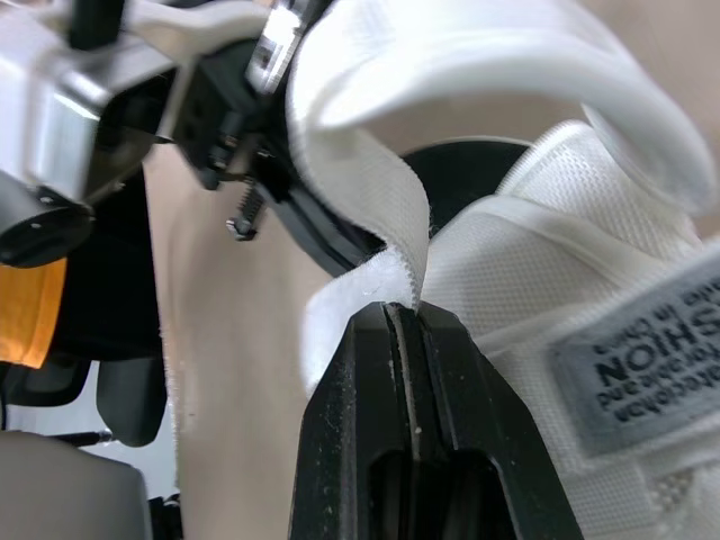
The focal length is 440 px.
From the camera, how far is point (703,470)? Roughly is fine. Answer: 7 cm.
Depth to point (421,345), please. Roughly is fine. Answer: 7 cm.
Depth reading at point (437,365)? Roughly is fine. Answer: 7 cm.
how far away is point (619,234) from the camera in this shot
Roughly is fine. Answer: 9 cm.
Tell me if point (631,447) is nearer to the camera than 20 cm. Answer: Yep.
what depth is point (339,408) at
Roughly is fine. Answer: 6 cm.
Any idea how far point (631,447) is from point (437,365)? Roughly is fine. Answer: 4 cm.
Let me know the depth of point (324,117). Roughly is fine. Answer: 7 cm.
